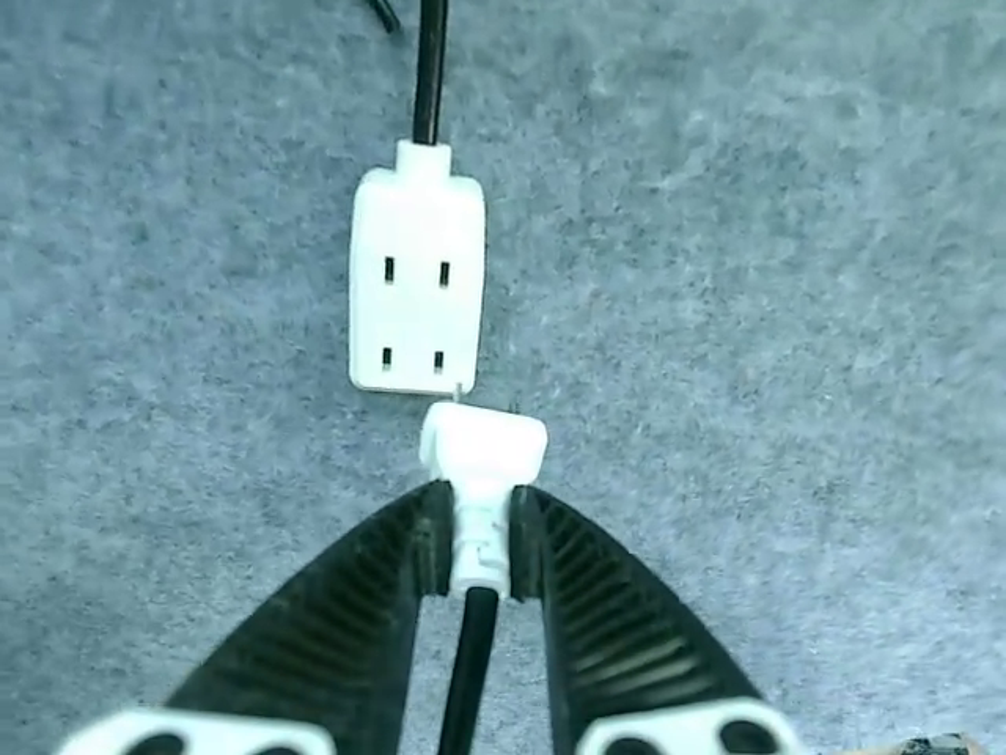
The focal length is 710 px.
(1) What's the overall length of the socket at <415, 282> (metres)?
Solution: 0.056 metres
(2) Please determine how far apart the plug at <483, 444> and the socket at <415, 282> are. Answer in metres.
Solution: 0.043 metres
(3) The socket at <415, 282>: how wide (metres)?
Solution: 0.030 metres
